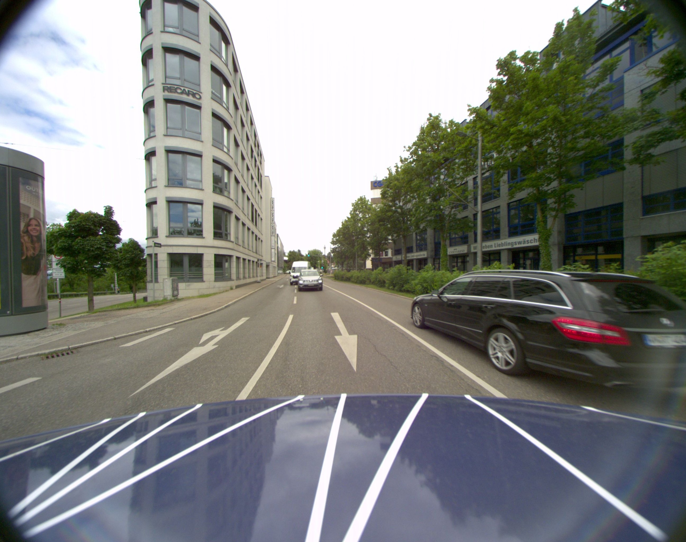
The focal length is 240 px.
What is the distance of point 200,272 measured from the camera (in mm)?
17111

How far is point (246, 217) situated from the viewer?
24990 mm

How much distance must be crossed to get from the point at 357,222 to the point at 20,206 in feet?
128

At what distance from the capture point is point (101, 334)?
22.7 feet

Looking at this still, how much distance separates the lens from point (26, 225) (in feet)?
21.0

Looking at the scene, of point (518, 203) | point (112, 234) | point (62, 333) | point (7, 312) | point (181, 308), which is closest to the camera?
point (7, 312)

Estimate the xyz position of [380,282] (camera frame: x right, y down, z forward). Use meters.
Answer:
(3.00, 0.70, 19.94)

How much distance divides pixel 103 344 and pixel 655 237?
2192 cm

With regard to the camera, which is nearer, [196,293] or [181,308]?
[181,308]

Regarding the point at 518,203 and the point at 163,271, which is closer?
the point at 163,271

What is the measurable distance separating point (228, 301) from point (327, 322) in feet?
24.9

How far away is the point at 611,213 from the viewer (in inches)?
528

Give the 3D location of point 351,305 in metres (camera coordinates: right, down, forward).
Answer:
(0.33, 1.52, 11.39)

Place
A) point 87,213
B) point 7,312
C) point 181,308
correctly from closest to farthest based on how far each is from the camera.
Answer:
1. point 7,312
2. point 181,308
3. point 87,213

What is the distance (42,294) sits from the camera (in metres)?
6.82

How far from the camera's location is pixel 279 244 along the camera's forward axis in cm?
7596

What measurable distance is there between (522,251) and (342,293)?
16.3 m

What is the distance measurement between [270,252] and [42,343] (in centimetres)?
4364

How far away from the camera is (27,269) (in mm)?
6416

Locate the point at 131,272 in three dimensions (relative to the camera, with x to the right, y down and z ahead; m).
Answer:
(-20.17, -0.13, 22.82)

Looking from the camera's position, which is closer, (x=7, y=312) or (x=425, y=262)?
(x=7, y=312)

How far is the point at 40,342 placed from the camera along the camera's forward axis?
246 inches

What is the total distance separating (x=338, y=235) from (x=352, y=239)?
8.49 m
